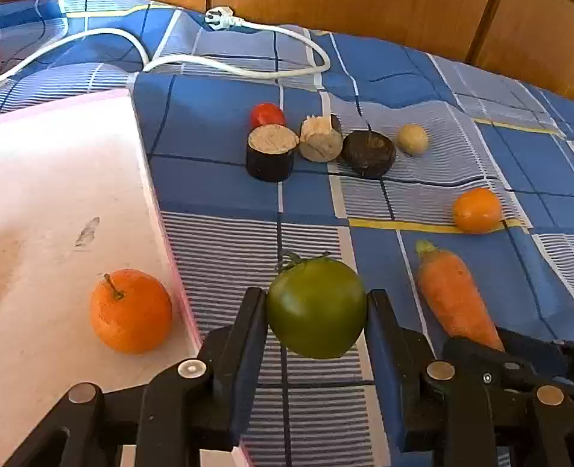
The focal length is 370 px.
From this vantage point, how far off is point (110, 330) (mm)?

approximately 139 millimeters

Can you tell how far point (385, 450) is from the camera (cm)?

approximately 14.5 centimeters

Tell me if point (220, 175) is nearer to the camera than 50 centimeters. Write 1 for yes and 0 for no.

1

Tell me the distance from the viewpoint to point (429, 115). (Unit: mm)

approximately 321 millimeters

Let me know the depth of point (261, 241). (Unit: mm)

approximately 218 millimeters

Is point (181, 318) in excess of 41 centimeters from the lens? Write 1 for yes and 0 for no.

0

